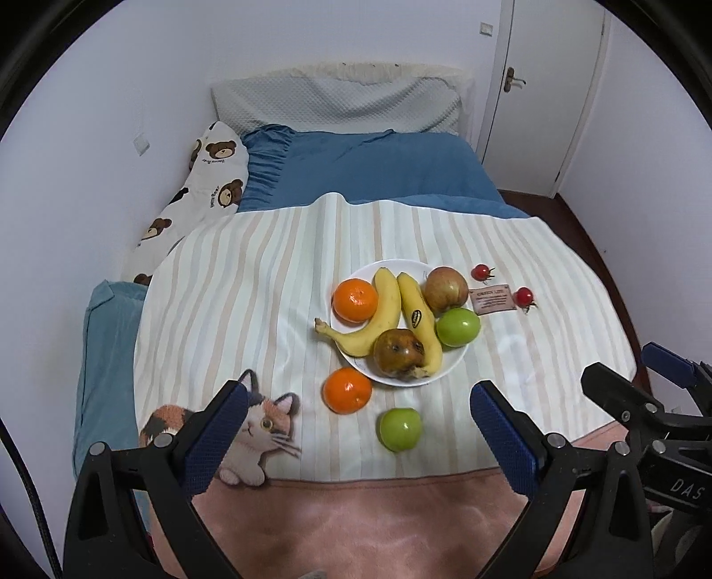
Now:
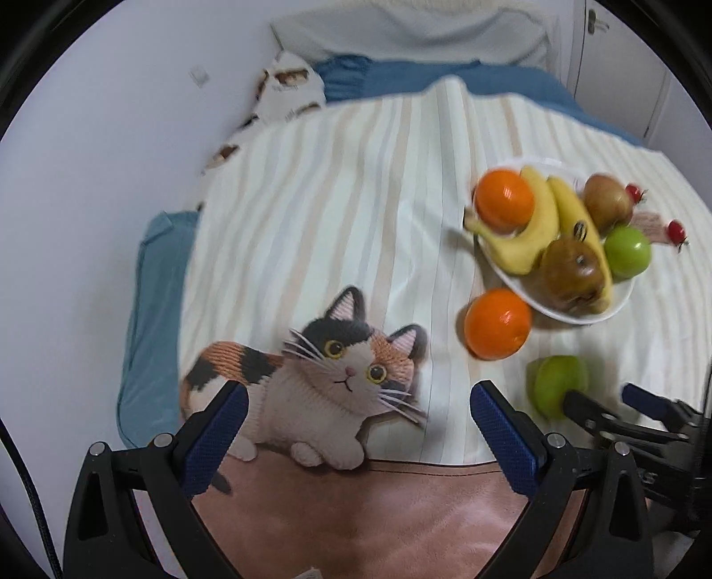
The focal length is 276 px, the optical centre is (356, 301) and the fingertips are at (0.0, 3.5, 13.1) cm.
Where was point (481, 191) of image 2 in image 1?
[336, 298]
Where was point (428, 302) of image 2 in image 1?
[299, 378]
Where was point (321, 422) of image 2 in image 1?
[235, 455]
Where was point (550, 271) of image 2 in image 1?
[377, 355]
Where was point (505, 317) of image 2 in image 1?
[347, 386]
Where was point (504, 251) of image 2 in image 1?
[347, 343]
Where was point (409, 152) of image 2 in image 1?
[291, 267]
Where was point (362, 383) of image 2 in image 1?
[258, 431]
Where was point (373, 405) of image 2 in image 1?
[266, 444]
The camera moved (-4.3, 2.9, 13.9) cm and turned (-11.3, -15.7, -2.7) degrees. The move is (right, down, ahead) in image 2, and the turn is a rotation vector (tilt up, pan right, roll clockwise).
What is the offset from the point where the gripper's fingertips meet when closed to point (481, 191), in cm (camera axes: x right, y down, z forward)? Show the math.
Match in image 1: (336, 298)
Lens distortion: too large to triangulate
Depth ≈ 23.0 cm
Right of the camera ≈ 12.0 cm
Down from the camera ≈ -10.6 cm
From the fingertips = (right, down, depth) - fingertips = (12.0, -10.6, 23.0) - (0.0, 3.5, 13.1) = (12.0, -14.1, 9.9) cm
Between the fingers? no
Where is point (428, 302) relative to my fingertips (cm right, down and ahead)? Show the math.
Match in image 1: (299, 378)
Lens distortion: too large to triangulate
Depth ≈ 23.5 cm
Right of the camera = (x - centre x) · depth / focal length = (428 - 356) · 23.5 / 276 = 6.1 cm
Down from the camera = (y - centre y) · depth / focal length = (302 - 301) · 23.5 / 276 = 0.1 cm
From the fingertips = (right, down, depth) - fingertips = (6.1, 0.1, 23.5) - (0.0, 3.5, 13.1) = (6.1, -3.4, 10.4) cm
Between the fingers? no
